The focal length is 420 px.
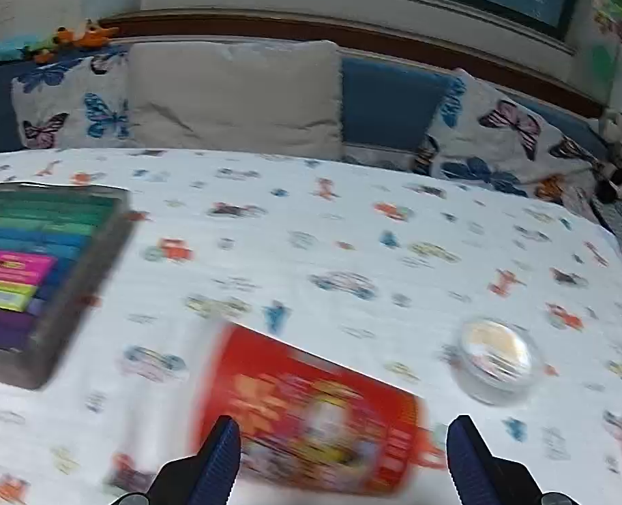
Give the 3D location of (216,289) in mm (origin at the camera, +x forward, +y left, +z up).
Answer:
(329, 75, -28)

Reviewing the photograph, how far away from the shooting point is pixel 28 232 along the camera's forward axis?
29.4 centimetres

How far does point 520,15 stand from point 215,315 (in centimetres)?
216.8

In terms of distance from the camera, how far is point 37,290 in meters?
0.246

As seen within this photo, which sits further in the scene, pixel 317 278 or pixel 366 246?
pixel 366 246

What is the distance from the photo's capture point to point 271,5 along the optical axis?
5.299 ft

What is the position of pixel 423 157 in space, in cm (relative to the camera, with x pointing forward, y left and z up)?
(118.8, -32.3, 28.8)

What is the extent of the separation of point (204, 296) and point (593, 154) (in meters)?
1.425

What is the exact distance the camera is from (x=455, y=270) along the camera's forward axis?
1.274 ft

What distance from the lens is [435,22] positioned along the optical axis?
163.7cm

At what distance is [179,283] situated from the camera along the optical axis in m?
0.330

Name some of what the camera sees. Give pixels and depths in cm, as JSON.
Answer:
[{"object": "red cup", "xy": [318, 423], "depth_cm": 17.2}]

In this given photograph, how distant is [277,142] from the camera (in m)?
1.083

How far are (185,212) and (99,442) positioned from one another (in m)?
0.254

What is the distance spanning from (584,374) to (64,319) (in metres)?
0.419

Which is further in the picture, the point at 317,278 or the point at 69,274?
the point at 317,278

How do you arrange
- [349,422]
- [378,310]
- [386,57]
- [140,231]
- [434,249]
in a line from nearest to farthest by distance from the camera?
1. [349,422]
2. [378,310]
3. [140,231]
4. [434,249]
5. [386,57]

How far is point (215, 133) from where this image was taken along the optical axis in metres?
1.052
